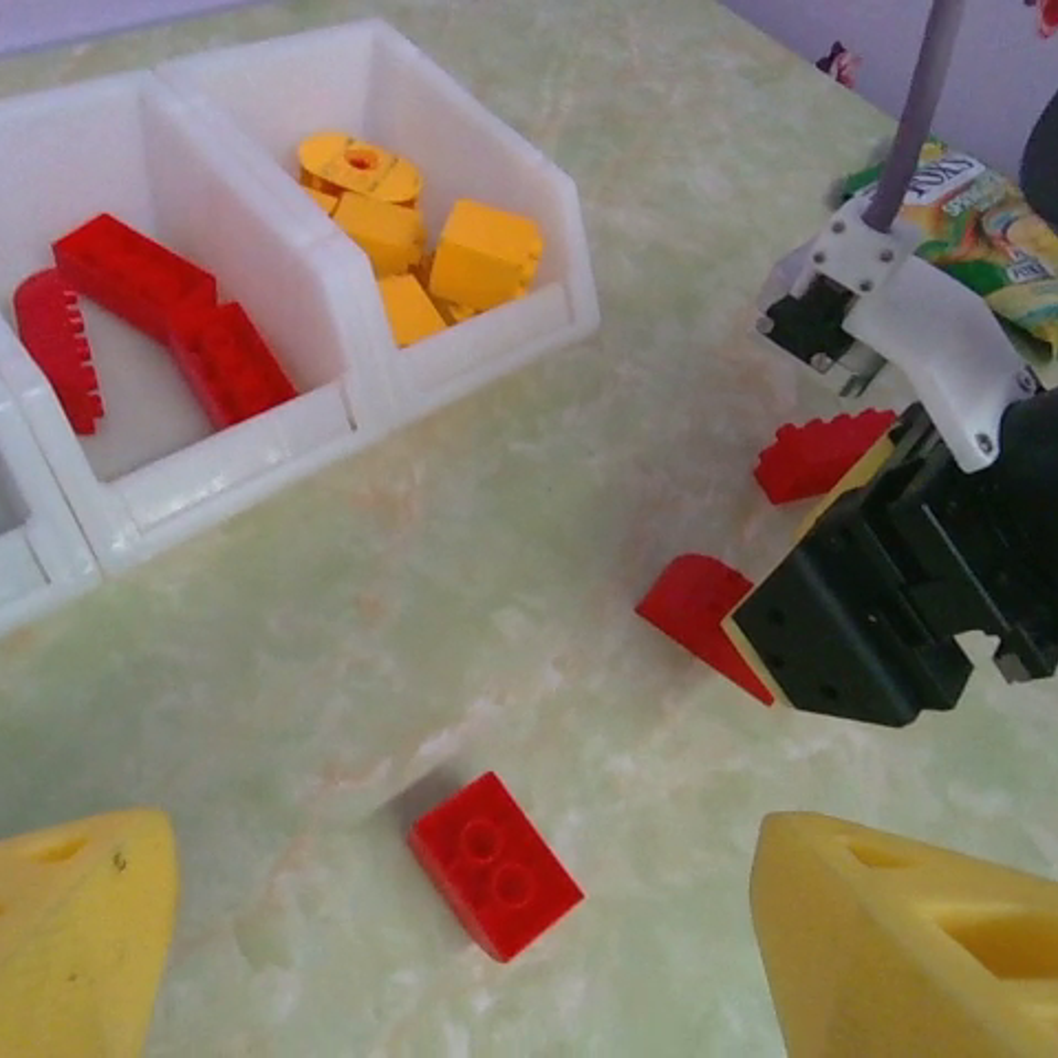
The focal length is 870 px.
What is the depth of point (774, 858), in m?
0.088
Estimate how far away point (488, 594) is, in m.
0.343
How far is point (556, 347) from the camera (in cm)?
38.6
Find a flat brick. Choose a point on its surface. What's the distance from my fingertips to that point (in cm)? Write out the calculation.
Where the fingertips would meet: at (464, 799), depth ≈ 9.5 cm
Flat brick: at (499, 865), depth ≈ 26.5 cm
Ahead = object depth - fingertip depth = 26.5 - 9.5 = 17.0 cm
Right of the fingertips ≈ 1.3 cm
Down from the fingertips ≈ 7.4 cm
Distance = √(ahead² + right² + down²) = √(17.0² + 1.3² + 7.4²) = 18.6 cm
